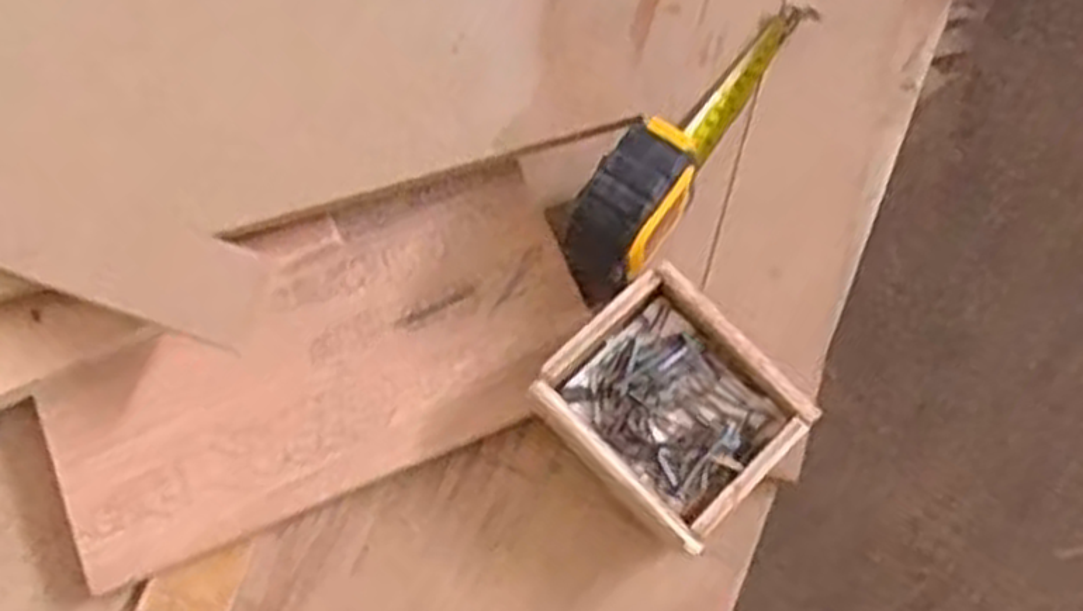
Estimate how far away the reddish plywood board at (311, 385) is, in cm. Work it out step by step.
Opposite edges: (54, 470), (562, 257)
Physical size ≈ 28.7 cm
Apparent size = √((562 - 54)² + (470 - 257)²) = 551 px
Focal length ≈ 1110 px
Distance = focal length × physical size / apparent size = 1110 × 28.7 / 551 = 57.8 cm
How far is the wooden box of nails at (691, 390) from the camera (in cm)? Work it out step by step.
Opposite edges: (586, 323), (753, 490)
Physical size ≈ 11.8 cm
Apparent size = √((753 - 586)² + (490 - 323)²) = 236 px
Distance = focal length × physical size / apparent size = 1110 × 11.8 / 236 = 55.5 cm
